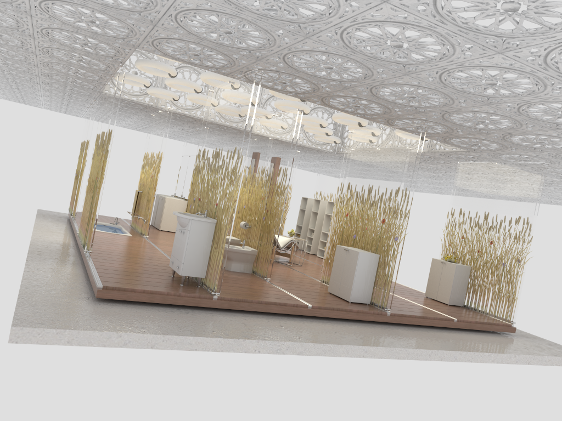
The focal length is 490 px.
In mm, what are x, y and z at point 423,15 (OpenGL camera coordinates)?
(1087, 1487, -3700)

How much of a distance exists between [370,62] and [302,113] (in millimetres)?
2268

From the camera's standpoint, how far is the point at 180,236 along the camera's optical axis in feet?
19.5

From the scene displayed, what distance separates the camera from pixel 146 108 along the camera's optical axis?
11736 millimetres

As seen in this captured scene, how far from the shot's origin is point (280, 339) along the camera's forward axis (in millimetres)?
4886

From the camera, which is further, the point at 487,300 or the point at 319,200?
the point at 319,200

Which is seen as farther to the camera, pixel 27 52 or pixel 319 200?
pixel 319 200

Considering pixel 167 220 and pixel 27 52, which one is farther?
pixel 167 220

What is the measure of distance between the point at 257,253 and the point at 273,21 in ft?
13.1

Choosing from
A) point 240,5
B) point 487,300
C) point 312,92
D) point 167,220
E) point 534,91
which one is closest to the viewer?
point 240,5

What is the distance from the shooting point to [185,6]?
4499 millimetres

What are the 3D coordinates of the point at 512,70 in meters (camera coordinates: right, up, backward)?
(2.14, 1.29, -4.50)

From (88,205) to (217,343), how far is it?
150 inches

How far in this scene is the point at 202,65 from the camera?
6.53 meters

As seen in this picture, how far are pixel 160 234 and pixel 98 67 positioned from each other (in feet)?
13.0

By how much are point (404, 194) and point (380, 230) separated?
67 centimetres

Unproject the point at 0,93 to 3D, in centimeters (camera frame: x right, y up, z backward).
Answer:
(-841, 351, -1458)

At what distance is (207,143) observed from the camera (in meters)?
6.68

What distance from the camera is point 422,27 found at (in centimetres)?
393

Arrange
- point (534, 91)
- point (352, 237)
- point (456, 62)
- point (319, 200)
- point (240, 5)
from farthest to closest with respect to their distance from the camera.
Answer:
point (319, 200) > point (352, 237) > point (534, 91) > point (456, 62) > point (240, 5)

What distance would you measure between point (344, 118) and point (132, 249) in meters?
4.57

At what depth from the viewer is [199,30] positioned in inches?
203

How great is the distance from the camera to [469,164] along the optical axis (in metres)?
9.00
